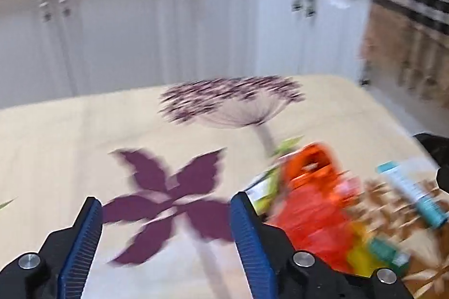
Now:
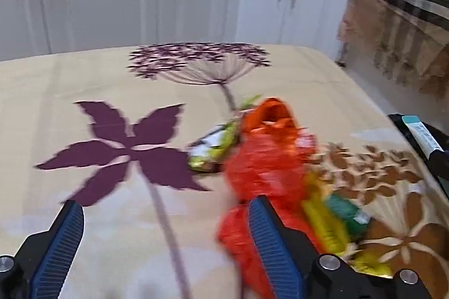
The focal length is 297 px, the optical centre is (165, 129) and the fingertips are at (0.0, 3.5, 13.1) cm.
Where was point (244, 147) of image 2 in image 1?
[289, 197]
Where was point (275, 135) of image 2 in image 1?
[317, 183]
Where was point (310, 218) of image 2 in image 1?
[354, 266]
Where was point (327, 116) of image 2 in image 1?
[362, 151]
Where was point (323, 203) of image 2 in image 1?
[365, 249]
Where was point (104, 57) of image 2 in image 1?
[135, 99]
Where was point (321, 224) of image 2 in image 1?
[365, 271]
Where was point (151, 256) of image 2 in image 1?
out of view
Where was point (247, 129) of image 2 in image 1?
[289, 177]
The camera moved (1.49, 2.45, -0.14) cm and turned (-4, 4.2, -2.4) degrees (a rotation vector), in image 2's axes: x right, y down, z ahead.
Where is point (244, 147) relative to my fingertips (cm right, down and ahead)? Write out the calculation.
Match in image 1: (289, 197)
Lens distortion: too large to triangulate
Estimated depth ≈ 17.5 cm
Right of the camera ≈ 4.8 cm
Down from the camera ≈ 1.1 cm
Offset = (right, down, depth) - fingertips = (4.8, 1.1, 17.5) - (0.0, 3.5, 13.1) = (4.8, -2.4, 4.4) cm
Would closing now pinch that exact spot? no
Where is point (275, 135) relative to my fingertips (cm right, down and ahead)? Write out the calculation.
Match in image 1: (317, 183)
Lens distortion: too large to triangulate
Estimated depth ≈ 20.0 cm
Right of the camera ≈ 7.8 cm
Down from the camera ≈ 0.4 cm
Offset = (right, down, depth) - fingertips = (7.8, 0.4, 20.0) - (0.0, 3.5, 13.1) = (7.8, -3.1, 6.9) cm
Would closing now pinch that exact spot? no
